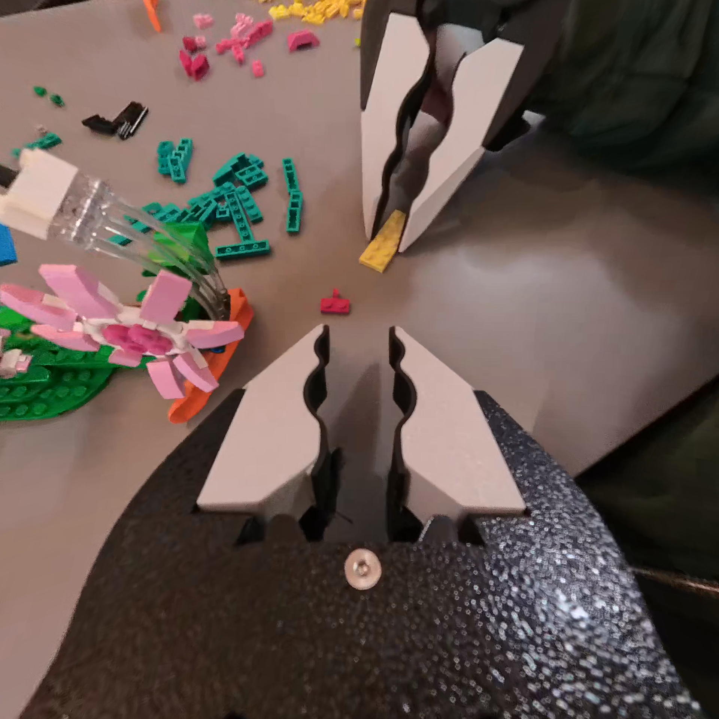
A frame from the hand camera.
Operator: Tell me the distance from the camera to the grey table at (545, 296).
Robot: approximately 17.8 cm
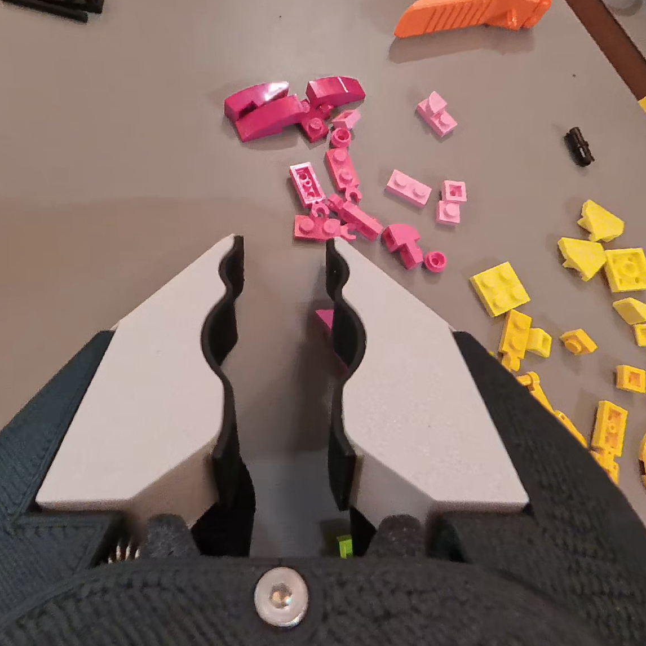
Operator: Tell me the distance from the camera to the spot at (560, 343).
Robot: approximately 17.3 cm
